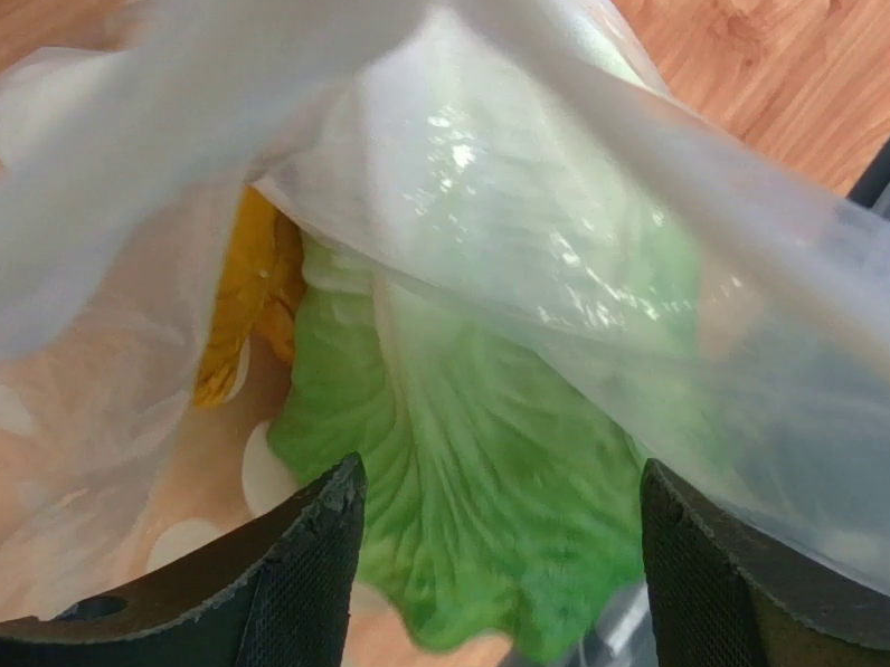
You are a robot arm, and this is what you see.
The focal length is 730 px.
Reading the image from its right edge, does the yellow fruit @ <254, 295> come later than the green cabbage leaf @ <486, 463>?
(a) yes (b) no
(a) yes
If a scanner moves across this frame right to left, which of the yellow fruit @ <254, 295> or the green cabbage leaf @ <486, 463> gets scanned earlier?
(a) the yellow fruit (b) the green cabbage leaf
(b) the green cabbage leaf
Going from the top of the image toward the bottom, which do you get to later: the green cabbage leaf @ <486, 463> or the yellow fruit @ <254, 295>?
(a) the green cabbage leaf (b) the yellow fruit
(a) the green cabbage leaf
